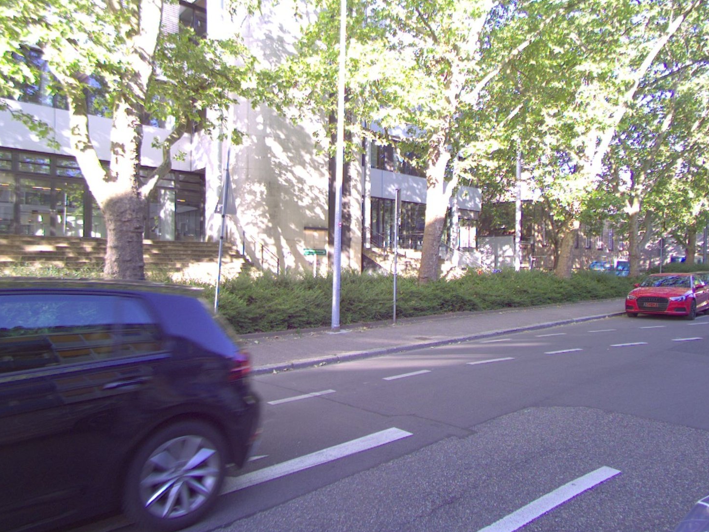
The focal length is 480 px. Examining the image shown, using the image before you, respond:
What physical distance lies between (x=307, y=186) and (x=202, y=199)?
5541 millimetres

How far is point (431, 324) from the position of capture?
1196 centimetres

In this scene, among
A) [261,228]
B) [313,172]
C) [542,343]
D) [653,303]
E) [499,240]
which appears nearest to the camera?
[542,343]

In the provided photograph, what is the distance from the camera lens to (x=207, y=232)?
66.9ft

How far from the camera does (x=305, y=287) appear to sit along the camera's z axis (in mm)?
11859

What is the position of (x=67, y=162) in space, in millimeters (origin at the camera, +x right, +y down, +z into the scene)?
(-13830, -4795, 22411)

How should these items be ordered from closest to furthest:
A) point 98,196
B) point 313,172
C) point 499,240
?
point 98,196
point 313,172
point 499,240

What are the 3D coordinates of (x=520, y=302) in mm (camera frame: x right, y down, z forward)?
(5526, 1168, 16508)

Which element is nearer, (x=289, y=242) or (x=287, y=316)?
(x=287, y=316)

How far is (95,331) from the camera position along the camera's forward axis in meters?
3.78

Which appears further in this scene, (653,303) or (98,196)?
(653,303)

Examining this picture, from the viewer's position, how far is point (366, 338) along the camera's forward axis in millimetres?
9739

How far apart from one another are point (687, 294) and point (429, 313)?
27.3 ft

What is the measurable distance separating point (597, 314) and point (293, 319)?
10.5 m

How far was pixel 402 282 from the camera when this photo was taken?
1367 cm

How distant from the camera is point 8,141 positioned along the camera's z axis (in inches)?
664

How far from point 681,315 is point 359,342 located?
483 inches

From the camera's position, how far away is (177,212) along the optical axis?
2148cm

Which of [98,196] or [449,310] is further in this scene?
[449,310]

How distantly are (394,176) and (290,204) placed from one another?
1299 cm

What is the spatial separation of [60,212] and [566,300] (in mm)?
21687

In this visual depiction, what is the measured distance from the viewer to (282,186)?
19.4 meters

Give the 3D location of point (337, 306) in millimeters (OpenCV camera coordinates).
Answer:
(-371, 856, 10545)
